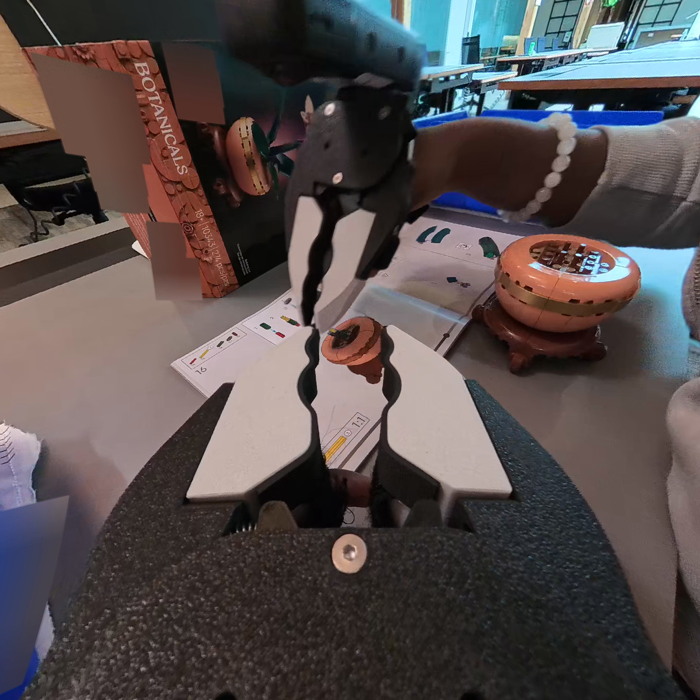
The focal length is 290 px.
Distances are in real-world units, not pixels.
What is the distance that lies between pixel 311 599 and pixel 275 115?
35.9 cm

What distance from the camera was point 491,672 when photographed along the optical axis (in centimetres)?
3.8

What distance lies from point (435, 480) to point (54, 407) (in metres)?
0.283

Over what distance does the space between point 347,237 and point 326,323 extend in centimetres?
6.2

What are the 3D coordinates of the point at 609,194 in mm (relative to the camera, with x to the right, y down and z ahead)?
(203, -121, 229)

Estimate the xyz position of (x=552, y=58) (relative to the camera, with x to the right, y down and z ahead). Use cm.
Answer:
(282.7, -406.2, 409.3)

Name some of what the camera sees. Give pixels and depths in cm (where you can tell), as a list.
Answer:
- white bead bracelet (556, 163)
- grey table (94, 360): 25.2 cm
- booklet (416, 303): 28.1 cm
- white cloth (15, 462): 18.2 cm

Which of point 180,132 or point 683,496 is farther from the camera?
point 180,132

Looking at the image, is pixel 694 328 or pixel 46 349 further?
pixel 46 349

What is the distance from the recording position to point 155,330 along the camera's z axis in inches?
10.94

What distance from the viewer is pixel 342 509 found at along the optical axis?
0.504ft

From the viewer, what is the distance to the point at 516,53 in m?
4.997

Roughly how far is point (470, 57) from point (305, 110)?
6.391m

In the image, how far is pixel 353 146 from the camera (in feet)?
0.588

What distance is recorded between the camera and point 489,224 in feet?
1.355

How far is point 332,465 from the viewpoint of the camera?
17.2 cm

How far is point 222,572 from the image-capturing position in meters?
0.048

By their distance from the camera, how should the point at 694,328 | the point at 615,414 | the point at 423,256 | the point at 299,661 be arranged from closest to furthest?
1. the point at 299,661
2. the point at 615,414
3. the point at 694,328
4. the point at 423,256
